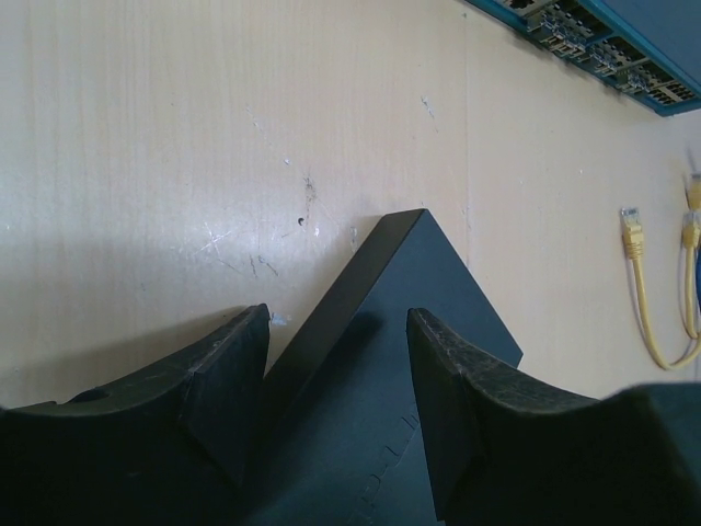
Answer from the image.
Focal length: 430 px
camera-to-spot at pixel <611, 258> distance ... 34.5 centimeters
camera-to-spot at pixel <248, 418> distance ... 12.3 centimeters
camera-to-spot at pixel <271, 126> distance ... 15.6 centimeters
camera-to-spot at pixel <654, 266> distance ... 40.7 centimeters
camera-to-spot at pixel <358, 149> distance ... 18.1 centimeters
